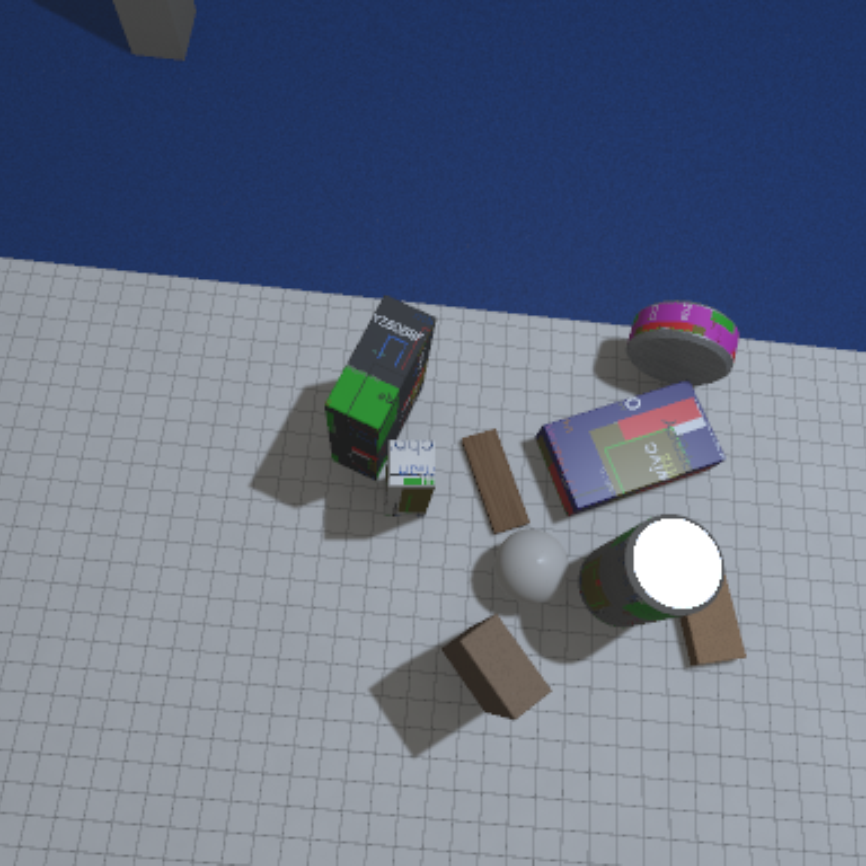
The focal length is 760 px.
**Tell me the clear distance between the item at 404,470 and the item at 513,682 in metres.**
0.093

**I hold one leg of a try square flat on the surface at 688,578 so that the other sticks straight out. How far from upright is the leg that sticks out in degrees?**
0

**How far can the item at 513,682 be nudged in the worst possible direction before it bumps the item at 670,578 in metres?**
0.083

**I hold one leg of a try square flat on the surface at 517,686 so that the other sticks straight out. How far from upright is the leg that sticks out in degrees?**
0

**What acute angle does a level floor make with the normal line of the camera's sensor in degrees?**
71

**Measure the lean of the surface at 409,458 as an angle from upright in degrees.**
90

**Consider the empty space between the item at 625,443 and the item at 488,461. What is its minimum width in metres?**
0.031

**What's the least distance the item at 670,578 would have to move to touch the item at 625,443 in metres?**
0.031

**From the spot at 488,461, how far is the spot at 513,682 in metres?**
0.208

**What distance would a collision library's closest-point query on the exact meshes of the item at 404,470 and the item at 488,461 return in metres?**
0.040

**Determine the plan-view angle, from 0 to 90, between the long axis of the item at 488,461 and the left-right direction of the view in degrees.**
72

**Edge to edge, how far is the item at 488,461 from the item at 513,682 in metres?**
0.075

